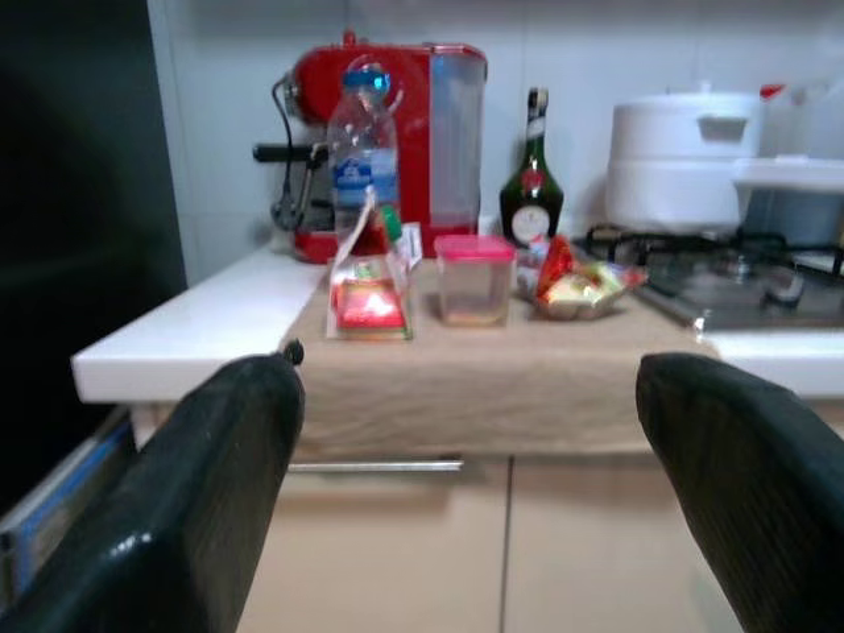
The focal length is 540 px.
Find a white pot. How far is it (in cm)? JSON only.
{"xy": [663, 197], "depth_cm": 67.8}
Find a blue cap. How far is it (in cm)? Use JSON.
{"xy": [376, 79], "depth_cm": 47.5}
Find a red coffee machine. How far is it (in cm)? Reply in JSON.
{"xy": [435, 99], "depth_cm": 66.0}
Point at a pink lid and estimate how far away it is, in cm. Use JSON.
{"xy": [452, 249], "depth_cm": 43.7}
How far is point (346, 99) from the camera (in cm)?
46.7
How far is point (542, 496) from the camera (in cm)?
44.8
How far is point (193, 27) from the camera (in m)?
0.82
